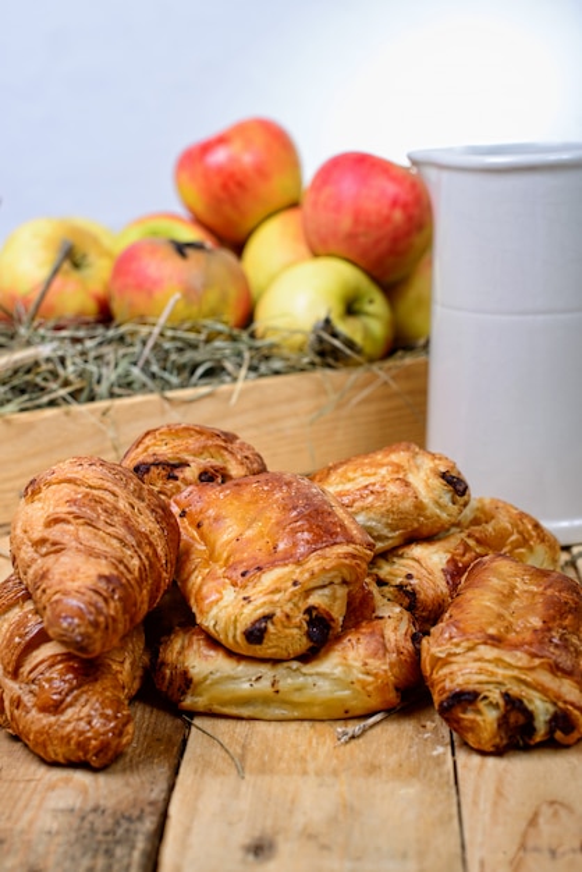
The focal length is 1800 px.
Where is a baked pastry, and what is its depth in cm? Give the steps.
Location: (294, 681)
Opposite edges: (155, 681), (417, 665)
Span in pixels = √((417 - 155)² + (681 - 665)²) = 262 px
Real span ≈ 9.9 cm
Distance from the camera = focal length × real span / span in pixels = 1800 × 9.9 / 262 = 68.0 cm
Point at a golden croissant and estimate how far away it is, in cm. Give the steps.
Location: (92, 550)
Opposite edges: (87, 457), (99, 654)
Span in pixels = √((99 - 87)² + (654 - 457)²) = 197 px
Real span ≈ 7.2 cm
Distance from the camera = focal length × real span / span in pixels = 1800 × 7.2 / 197 = 65.8 cm
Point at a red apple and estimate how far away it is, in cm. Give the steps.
Location: (183, 279)
Opposite edges: (112, 277), (249, 290)
Span in pixels = √((249 - 112)² + (290 - 277)²) = 138 px
Real span ≈ 7.7 cm
Distance from the camera = focal length × real span / span in pixels = 1800 × 7.7 / 138 = 100.4 cm
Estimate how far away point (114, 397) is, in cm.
95.2
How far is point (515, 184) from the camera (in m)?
0.82
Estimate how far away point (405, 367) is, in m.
0.99
